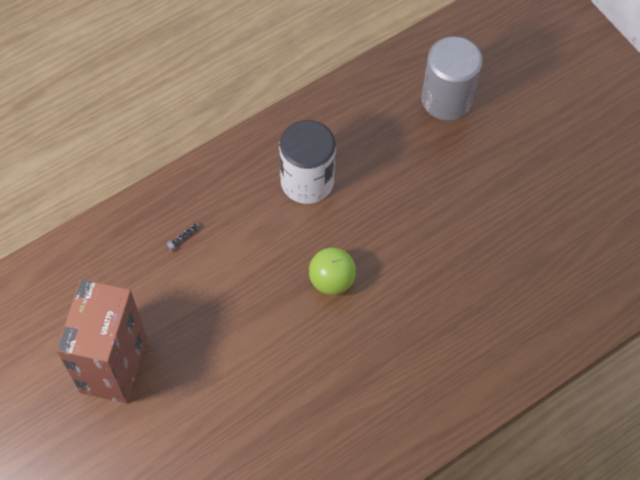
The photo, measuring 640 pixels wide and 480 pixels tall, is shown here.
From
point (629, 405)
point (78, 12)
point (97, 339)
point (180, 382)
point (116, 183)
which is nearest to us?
point (97, 339)

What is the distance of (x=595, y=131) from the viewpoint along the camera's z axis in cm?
169.0

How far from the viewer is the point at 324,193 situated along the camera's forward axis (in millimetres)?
1620

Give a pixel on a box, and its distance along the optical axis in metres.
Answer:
(102, 341), 1.371 metres

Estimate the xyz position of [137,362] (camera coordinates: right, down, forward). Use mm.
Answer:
(-236, 158, 1520)

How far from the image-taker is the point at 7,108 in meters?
2.41

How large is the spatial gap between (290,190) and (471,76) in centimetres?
29.1

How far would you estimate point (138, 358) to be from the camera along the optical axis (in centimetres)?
152.1

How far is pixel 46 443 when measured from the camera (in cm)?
148.7

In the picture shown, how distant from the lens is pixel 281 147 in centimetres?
154.9

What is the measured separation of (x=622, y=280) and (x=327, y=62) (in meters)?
1.05

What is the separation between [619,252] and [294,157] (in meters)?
0.47

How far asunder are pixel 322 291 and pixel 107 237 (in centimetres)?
30.8

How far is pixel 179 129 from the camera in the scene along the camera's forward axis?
2.39 m

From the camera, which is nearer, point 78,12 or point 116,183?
point 116,183

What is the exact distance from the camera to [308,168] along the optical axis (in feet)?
5.04

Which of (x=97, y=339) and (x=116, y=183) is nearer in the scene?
(x=97, y=339)

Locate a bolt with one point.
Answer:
[181, 237]

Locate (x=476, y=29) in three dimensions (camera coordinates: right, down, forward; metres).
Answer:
(0.234, -0.315, 1.762)
